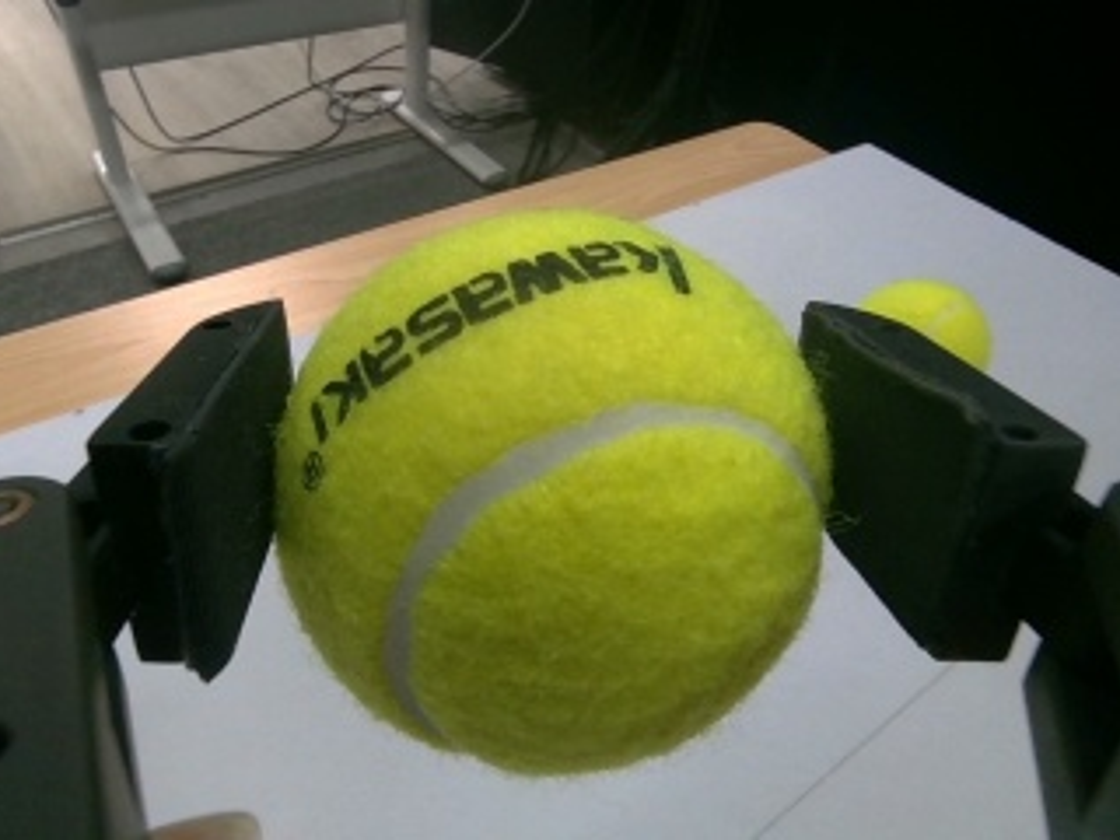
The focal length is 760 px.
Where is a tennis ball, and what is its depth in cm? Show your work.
Position in the image: (929, 306)
Opposite edges: (887, 285), (989, 338)
Apparent span = √((989 - 887)² + (338 - 285)²) = 115 px
Real span ≈ 5.1 cm
Distance = focal length · real span / apparent span = 760 · 5.1 / 115 = 33.7 cm
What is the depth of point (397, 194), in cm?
183.8
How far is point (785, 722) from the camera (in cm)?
27.0
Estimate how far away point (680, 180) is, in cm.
59.4
